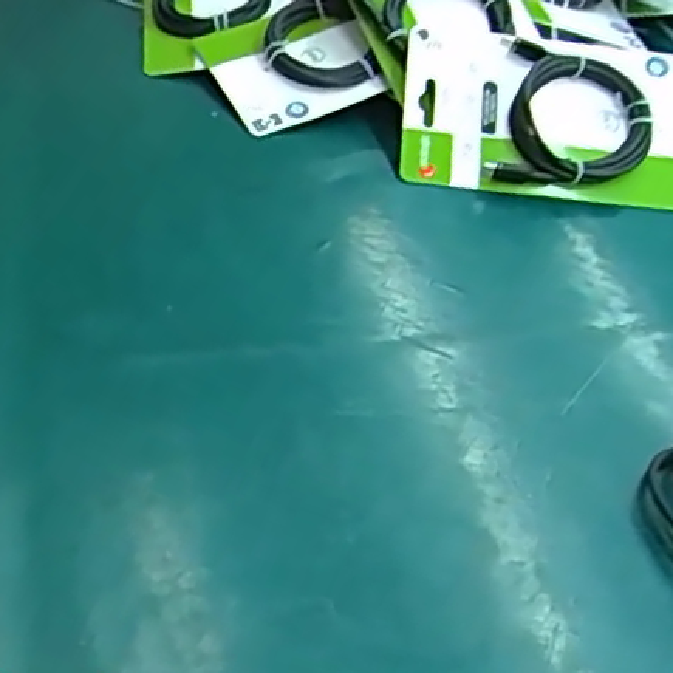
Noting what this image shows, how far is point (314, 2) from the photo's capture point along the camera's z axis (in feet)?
2.010

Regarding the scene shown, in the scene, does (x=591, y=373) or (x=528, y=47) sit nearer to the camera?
(x=591, y=373)

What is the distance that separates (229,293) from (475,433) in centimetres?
13.2

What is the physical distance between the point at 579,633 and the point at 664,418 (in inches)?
4.52

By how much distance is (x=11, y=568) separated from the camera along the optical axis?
0.324m

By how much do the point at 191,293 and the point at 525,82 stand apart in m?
0.251

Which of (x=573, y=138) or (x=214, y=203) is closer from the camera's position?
(x=214, y=203)

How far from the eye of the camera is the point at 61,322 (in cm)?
41.9

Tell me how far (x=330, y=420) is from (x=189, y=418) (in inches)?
2.30

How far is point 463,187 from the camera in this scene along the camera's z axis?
0.537m

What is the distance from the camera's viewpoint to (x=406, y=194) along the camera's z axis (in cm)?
52.7

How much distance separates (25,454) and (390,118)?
0.316 meters

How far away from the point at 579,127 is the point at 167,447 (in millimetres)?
324

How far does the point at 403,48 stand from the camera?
56.2cm

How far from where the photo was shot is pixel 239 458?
1.213 ft

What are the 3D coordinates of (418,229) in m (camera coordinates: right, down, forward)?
(0.044, -0.057, 0.503)

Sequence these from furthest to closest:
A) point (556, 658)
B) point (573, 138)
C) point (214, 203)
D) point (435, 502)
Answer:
point (573, 138) → point (214, 203) → point (435, 502) → point (556, 658)

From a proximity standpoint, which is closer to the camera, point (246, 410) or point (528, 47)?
point (246, 410)

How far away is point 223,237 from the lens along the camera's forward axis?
47.4cm

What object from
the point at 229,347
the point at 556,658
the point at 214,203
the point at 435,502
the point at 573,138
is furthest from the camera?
the point at 573,138

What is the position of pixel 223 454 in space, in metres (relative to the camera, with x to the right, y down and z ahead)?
(-0.044, 0.046, 0.369)

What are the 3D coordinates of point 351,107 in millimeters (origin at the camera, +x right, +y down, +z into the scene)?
(9, -139, 572)

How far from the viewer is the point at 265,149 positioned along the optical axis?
0.546 meters
